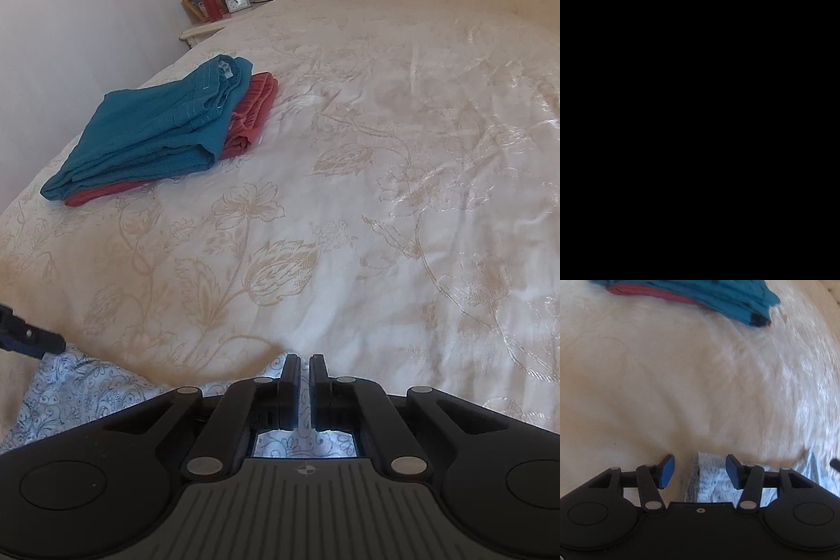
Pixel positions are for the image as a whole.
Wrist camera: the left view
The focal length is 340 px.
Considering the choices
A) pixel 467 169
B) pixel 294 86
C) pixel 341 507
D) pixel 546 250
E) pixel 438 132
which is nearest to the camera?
pixel 341 507

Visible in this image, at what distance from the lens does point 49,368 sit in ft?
0.844

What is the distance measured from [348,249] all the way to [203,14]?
169.2 cm

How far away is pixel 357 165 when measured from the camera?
30.2cm

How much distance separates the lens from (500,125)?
0.292m

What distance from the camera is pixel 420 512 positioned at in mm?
42

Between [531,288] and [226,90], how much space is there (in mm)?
412

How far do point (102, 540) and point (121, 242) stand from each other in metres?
0.353

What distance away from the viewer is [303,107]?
1.327ft

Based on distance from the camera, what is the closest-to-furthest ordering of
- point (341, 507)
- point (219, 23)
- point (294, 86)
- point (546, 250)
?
point (341, 507)
point (546, 250)
point (294, 86)
point (219, 23)

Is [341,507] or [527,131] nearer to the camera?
[341,507]

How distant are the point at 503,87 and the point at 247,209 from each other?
37.4 cm

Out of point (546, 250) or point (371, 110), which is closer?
point (546, 250)

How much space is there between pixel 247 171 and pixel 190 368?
21.2 cm

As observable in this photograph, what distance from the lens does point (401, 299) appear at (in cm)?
22.3

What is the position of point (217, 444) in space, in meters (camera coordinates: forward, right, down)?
(0.063, -0.013, 0.033)

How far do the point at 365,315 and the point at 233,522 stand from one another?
19.4cm

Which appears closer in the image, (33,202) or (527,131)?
(527,131)

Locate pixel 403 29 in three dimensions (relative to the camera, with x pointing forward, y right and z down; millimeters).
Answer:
(512, 229, -492)

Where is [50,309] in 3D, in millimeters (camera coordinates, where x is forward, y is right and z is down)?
(328, -261, 32)

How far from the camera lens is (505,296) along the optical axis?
0.199 m

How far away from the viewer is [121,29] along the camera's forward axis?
108.8 centimetres

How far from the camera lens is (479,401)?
17.2cm
